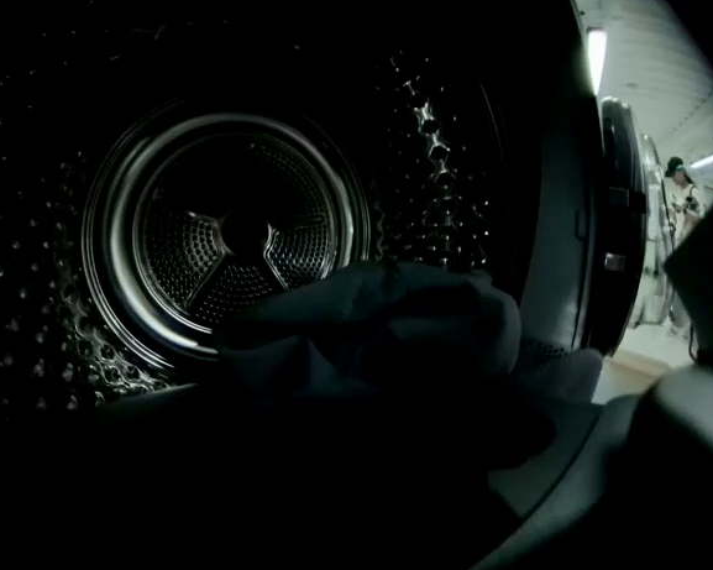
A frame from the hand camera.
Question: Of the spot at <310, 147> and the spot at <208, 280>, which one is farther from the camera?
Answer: spot at <310, 147>

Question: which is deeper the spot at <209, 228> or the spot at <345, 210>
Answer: spot at <345, 210>

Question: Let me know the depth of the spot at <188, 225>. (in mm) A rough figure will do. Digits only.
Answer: 258

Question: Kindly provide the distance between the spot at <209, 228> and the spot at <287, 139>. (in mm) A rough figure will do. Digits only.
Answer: 241

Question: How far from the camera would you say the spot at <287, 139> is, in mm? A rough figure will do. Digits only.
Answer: 322

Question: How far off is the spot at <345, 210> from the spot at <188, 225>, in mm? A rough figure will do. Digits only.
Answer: 337

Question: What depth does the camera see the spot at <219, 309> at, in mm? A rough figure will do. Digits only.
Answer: 313

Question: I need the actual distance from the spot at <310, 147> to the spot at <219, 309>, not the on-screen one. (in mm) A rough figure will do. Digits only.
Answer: 392

